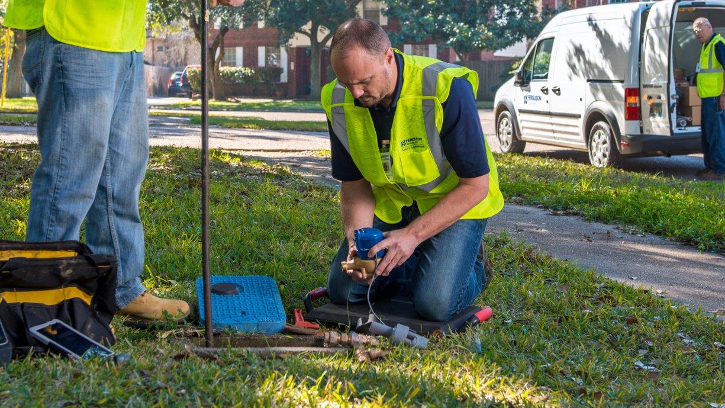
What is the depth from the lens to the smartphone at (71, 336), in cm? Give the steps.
Opposite edges: (29, 328), (113, 354)
True span across the line of sight ~ 33.9 cm
Apparent span = sqrt((113 - 29)**2 + (354 - 328)**2) = 88 px
Focal length ~ 900 px
Distance from the camera = focal length * true span / apparent span = 900 * 33.9 / 88 = 346.7 cm
